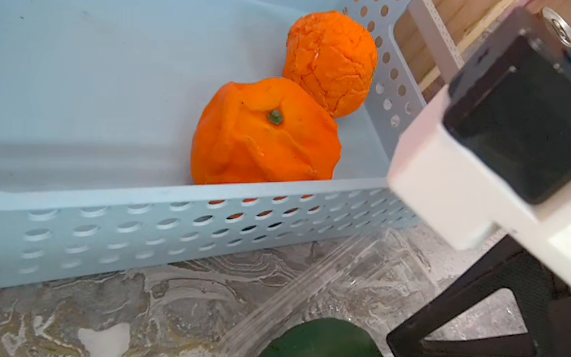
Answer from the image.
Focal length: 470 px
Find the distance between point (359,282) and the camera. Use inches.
11.6 in
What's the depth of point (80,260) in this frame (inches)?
7.6 in
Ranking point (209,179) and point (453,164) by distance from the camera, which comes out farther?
point (209,179)
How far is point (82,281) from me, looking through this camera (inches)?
8.5 in
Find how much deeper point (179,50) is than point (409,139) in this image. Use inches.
7.5 in
